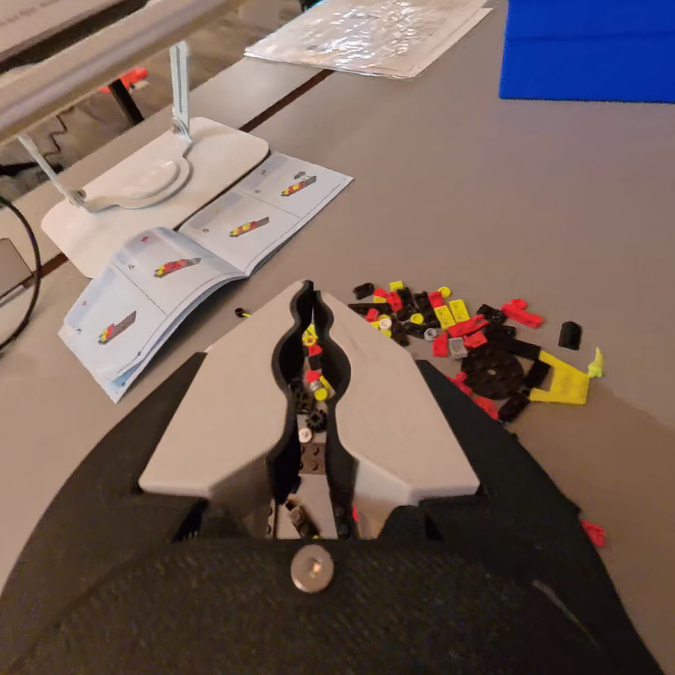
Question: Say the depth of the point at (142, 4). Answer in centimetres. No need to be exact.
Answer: 23

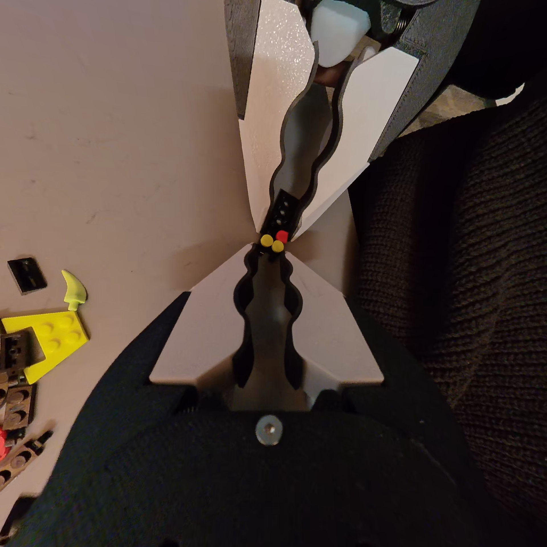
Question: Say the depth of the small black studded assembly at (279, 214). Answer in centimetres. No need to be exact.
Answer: 16

